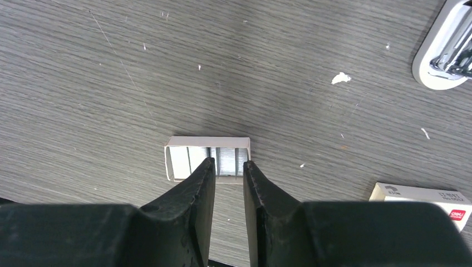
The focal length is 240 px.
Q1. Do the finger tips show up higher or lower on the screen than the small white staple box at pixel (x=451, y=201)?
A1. higher

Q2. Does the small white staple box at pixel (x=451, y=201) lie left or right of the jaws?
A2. right

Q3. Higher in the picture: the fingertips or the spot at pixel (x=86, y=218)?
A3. the fingertips

